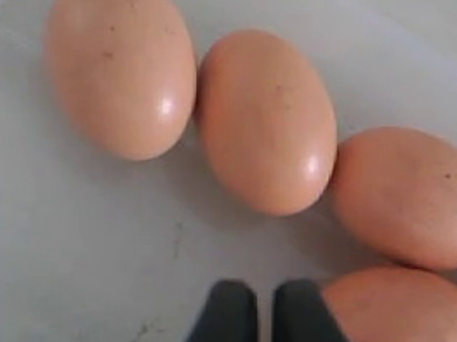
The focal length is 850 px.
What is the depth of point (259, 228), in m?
0.284
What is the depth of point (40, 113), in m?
0.273
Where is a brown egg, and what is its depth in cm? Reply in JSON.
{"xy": [120, 63], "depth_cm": 23.7}
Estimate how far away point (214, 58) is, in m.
0.263
